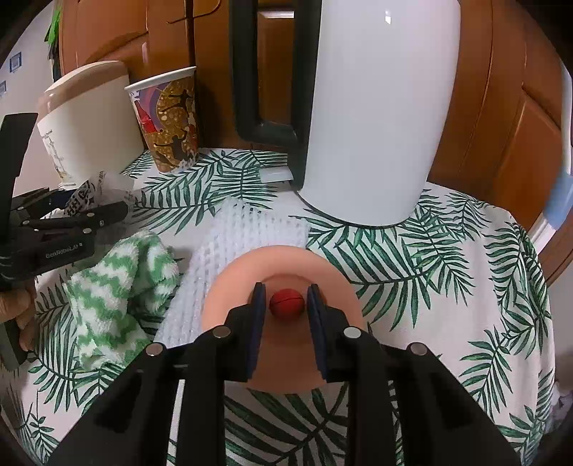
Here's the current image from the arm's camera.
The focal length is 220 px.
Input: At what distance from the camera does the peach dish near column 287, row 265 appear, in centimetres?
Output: In this image, the depth of the peach dish near column 287, row 265 is roughly 13.1 cm.
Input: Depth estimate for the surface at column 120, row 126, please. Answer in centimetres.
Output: In this image, the depth of the surface at column 120, row 126 is roughly 23.6 cm.
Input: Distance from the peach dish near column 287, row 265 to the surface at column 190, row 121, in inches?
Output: From the surface at column 190, row 121 to the peach dish near column 287, row 265 it is 8.3 in.
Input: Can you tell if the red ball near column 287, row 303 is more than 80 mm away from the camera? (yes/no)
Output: Yes.
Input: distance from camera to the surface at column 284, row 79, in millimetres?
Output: Measured from the camera, the surface at column 284, row 79 is 213 mm away.
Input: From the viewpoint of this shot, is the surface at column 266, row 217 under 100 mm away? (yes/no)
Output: No.
